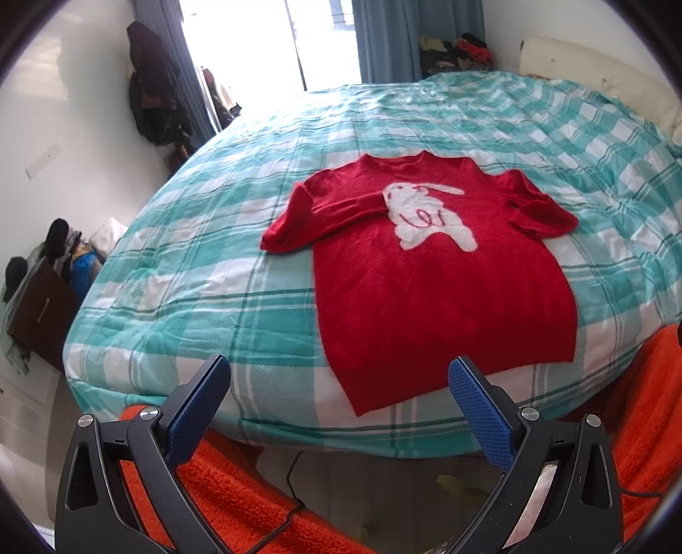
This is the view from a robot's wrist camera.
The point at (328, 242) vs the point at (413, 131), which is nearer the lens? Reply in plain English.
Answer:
Between the point at (413, 131) and the point at (328, 242), the nearer to the camera turns out to be the point at (328, 242).
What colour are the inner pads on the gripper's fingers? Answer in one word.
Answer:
Blue
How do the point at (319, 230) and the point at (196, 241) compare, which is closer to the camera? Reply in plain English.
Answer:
Of the point at (196, 241) and the point at (319, 230), the one nearer the lens is the point at (319, 230).
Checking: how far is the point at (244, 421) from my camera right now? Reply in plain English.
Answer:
Seen from the camera, the point at (244, 421) lies at a depth of 260 mm.
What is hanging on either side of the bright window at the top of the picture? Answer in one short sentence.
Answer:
Curtains are hanging there.
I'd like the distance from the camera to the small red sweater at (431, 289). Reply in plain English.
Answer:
The camera is separated from the small red sweater at (431, 289) by 287 mm.
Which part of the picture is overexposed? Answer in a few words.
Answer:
The window at the top
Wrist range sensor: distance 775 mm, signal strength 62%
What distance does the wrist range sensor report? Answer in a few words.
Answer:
775 mm
